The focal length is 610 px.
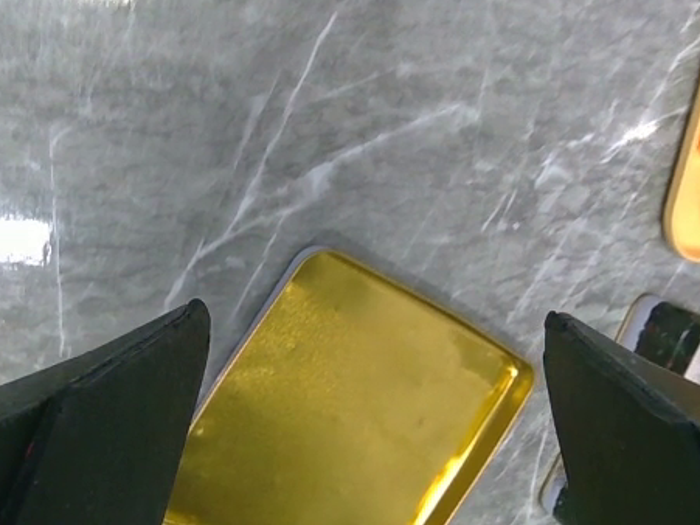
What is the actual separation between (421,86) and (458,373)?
0.545 ft

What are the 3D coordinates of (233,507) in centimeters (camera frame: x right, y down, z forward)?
(-6.2, 13.1, 33.3)

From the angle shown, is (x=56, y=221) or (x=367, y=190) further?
(x=367, y=190)

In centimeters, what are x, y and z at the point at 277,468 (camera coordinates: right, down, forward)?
(-3.9, 11.1, 33.5)

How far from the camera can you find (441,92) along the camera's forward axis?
0.981 ft

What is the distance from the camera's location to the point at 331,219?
0.987 feet

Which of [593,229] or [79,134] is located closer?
[79,134]

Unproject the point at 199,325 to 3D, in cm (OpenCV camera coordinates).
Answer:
(-3.6, 1.5, 15.0)

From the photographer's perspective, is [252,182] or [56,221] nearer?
[56,221]

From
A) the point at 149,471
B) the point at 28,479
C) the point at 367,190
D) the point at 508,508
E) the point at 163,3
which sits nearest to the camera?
the point at 28,479

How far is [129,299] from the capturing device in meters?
0.280

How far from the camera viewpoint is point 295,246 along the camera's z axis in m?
0.299

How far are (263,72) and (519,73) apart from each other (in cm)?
13.5

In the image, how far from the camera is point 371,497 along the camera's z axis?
364 millimetres

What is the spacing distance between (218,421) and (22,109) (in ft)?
0.550

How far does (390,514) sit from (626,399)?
1.021ft

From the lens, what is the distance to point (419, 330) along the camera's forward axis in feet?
1.102

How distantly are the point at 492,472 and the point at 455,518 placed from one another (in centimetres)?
3.8

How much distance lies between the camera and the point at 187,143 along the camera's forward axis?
267mm

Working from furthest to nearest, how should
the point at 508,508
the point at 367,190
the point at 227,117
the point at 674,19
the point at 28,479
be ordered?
the point at 508,508 > the point at 674,19 > the point at 367,190 > the point at 227,117 > the point at 28,479

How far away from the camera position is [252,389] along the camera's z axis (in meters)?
0.314

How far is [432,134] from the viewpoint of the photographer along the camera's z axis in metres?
0.305

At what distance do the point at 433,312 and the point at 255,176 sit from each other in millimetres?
124
